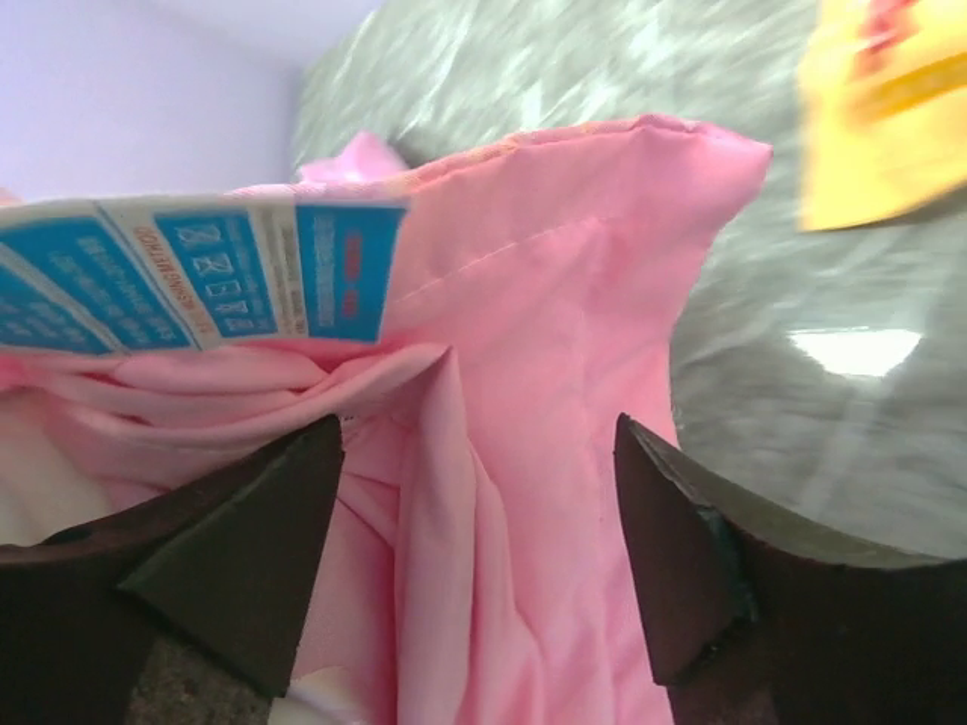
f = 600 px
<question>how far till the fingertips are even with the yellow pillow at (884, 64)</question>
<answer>Approx. 14.8 centimeters.</answer>
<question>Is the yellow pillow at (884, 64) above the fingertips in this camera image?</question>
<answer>Yes.</answer>
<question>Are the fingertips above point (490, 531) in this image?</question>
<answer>Yes.</answer>
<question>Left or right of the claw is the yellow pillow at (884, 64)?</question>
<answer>Confirmed: right.</answer>
